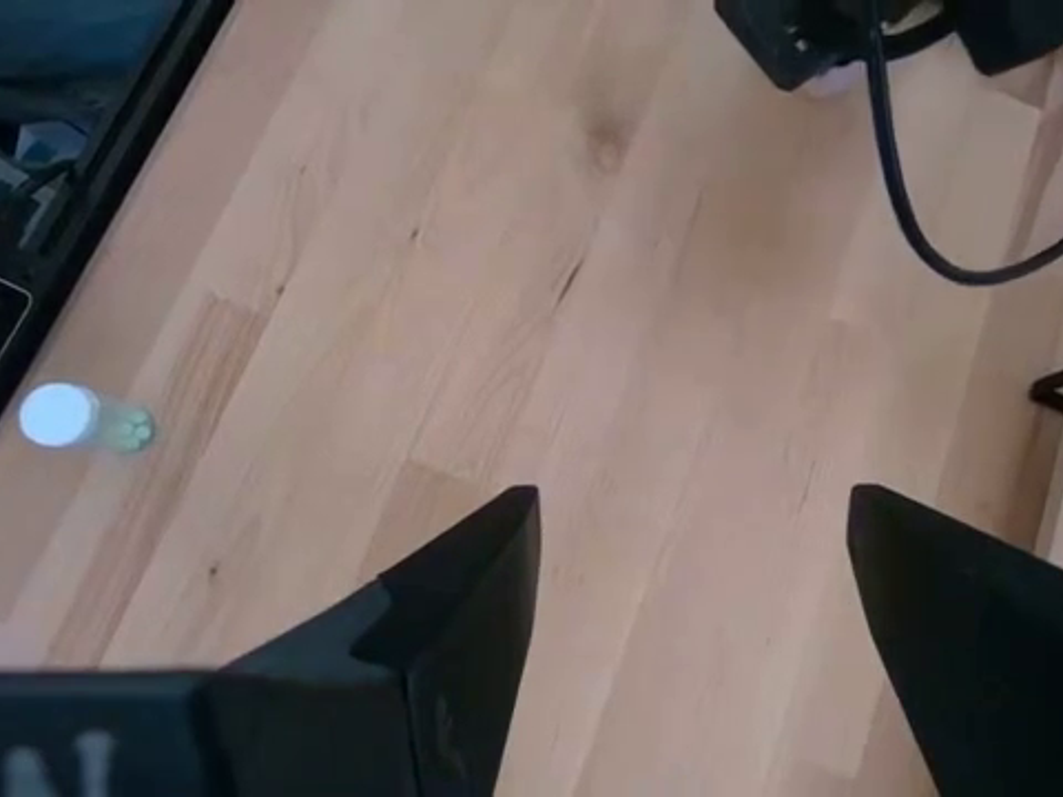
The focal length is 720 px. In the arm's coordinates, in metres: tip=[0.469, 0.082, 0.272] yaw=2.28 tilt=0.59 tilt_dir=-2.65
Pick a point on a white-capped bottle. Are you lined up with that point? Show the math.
White-capped bottle: at (74, 417)
Where the gripper would land: (564, 540)
Error right in the picture: about -0.211 m
Error up in the picture: about 0.048 m
Picture right, in the arm's axes = (cos(yaw), sin(yaw)) = (cos(2.28), sin(2.28)) = (-0.651, 0.759)
Picture up, in the arm's axes = (-sin(yaw), cos(yaw)) = (-0.759, -0.651)
Move = error right * picture right + error up * picture up = -0.211 * (-0.651, 0.759) + 0.048 * (-0.759, -0.651) = (0.101, -0.191) m
Target = tip + move = (0.469, 0.082) + (0.101, -0.191) = (0.570, -0.109) m
Distance to move = sqrt(0.101^2 + (-0.191)^2) = 0.216 m
Lined up (within 0.02 m)? 0.216 >= 0.02, so no
